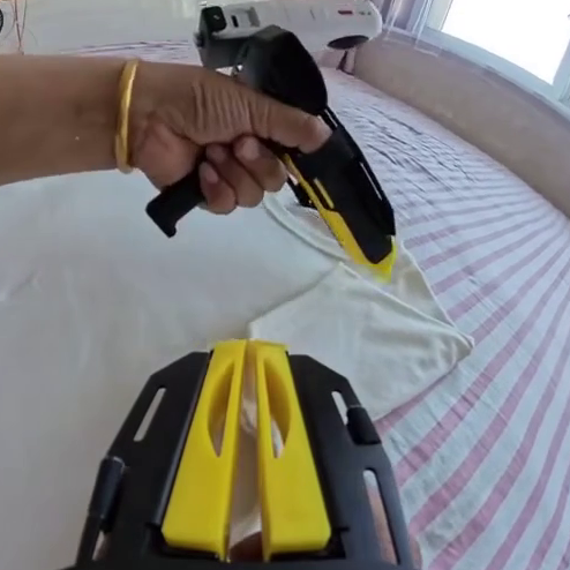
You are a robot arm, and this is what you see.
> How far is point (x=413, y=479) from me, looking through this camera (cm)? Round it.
22
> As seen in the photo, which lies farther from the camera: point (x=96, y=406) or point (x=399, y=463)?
point (x=399, y=463)
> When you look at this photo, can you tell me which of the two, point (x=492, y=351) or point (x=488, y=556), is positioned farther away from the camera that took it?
point (x=492, y=351)
